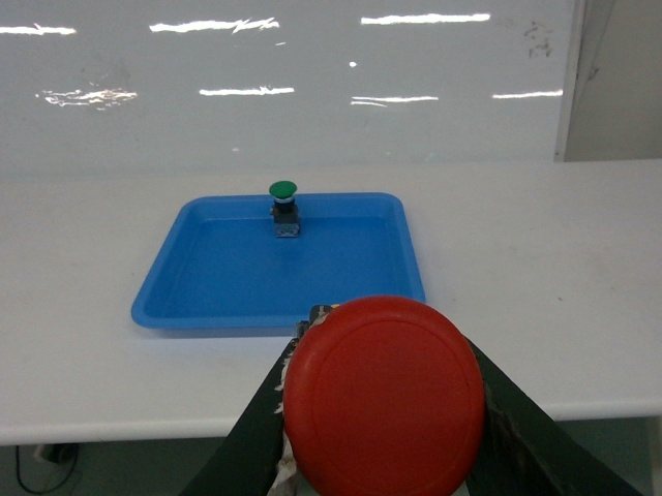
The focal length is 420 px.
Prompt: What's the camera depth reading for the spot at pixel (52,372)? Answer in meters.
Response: about 0.436 m

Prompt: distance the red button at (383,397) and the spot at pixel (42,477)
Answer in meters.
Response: about 1.353 m

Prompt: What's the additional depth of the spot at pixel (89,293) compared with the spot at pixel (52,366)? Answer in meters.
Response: about 0.080 m

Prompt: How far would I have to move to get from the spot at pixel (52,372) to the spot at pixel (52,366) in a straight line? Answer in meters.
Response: about 0.009 m

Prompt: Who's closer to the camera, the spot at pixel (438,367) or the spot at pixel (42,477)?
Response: the spot at pixel (438,367)

